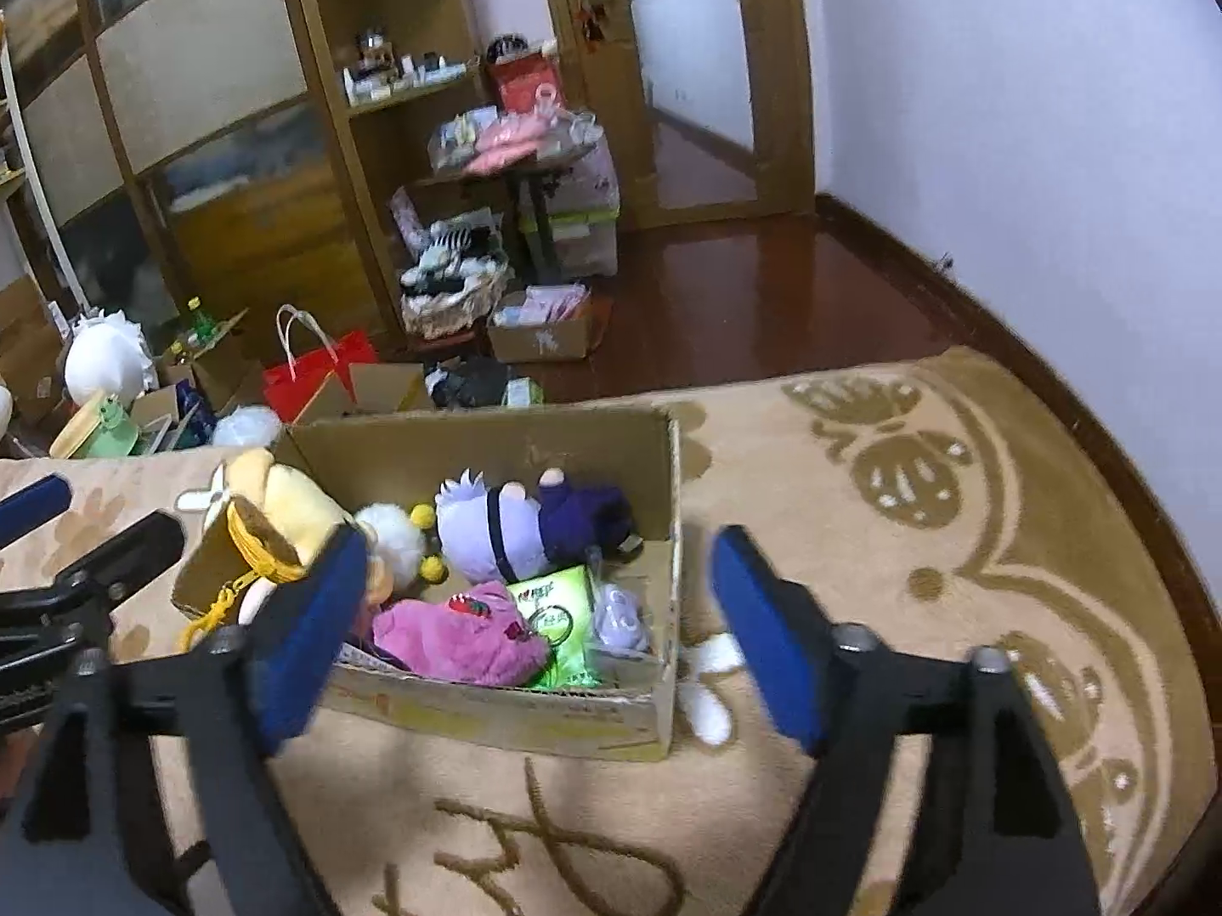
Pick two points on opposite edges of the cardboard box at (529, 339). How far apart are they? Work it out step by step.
True size ≈ 24.1 cm
Edge pixels: (491, 347), (590, 328)
Apparent size = √((590 − 491)² + (347 − 328)²) = 101 px
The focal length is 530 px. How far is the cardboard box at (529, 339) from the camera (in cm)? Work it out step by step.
Depth = focal length × true size ÷ apparent size = 530 × 24.1 ÷ 101 = 126.5 cm
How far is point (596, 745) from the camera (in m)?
0.189
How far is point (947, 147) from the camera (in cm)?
96.6
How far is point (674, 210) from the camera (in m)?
1.864
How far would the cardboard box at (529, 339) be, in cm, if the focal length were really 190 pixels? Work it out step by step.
Depth = focal length × true size ÷ apparent size = 190 × 24.1 ÷ 101 = 45.3 cm
